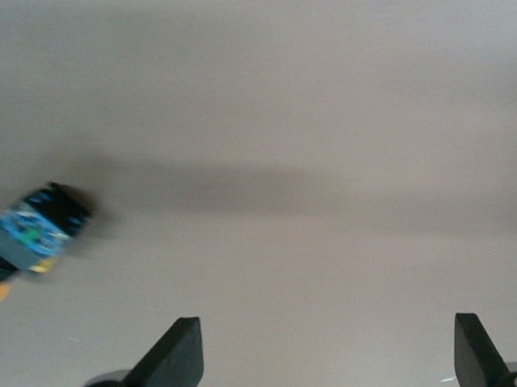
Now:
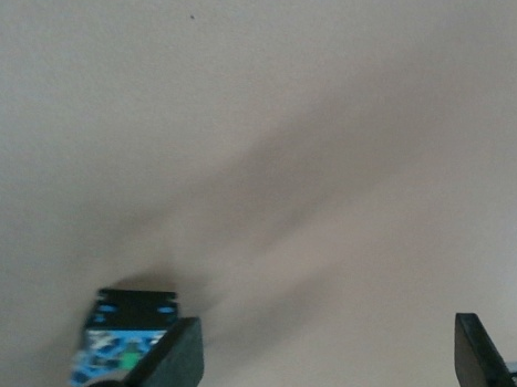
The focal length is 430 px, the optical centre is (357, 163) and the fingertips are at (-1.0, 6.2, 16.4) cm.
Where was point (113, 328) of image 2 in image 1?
[38, 211]
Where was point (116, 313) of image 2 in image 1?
[48, 204]
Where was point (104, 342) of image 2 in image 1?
[27, 214]
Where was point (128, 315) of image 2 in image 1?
[52, 210]
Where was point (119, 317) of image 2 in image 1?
[46, 207]
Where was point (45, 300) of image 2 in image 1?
[17, 167]
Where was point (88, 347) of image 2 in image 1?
[15, 211]
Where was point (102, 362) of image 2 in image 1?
[18, 224]
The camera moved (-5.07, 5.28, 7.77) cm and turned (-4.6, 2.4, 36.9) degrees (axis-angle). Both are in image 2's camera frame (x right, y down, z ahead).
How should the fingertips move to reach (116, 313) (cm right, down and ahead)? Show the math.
Same point in image 1: (48, 204)
Lens distortion: small
With the camera's turn undone = (48, 204) rotated by (4.6, -2.4, -36.9) degrees = (106, 356)
Parallax in y = 356 - 313 = 43 px
Pixels from centre = 356 - 163 = 193 px
Depth = (focal length · move down - pixels from centre · move ahead) / parallax = (430 · 5.28 - 193 · 7.77) / 43 = (2270.4 - 1499.61) / 43 = 770.79 / 43 = 17.9 cm
Right of the camera = (x - centre x) · depth / focal length = (116 - 357) · 17.9 / 430 = -10.0 cm
Down from the camera = (y - centre y) · depth / focal length = (313 - 163) · 17.9 / 430 = 6.2 cm
Offset = (right, down, depth) - fingertips = (-10.0, 6.2, 17.9) - (-1.0, 6.2, 16.4) = (-9.0, 0.0, 1.5) cm
Would the fingertips close on that exact spot? no
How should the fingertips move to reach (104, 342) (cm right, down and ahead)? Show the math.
Same point in image 1: (27, 214)
Lens distortion: small, but the shift is too small to rely on once the turn is undone
Estimated depth ≈ 16.2 cm
Right of the camera ≈ -9.7 cm
Down from the camera ≈ 6.8 cm
Offset = (right, down, depth) - fingertips = (-9.7, 6.8, 16.2) - (-1.0, 6.2, 16.4) = (-8.7, 0.6, -0.2) cm
Would the fingertips close on that exact spot? no
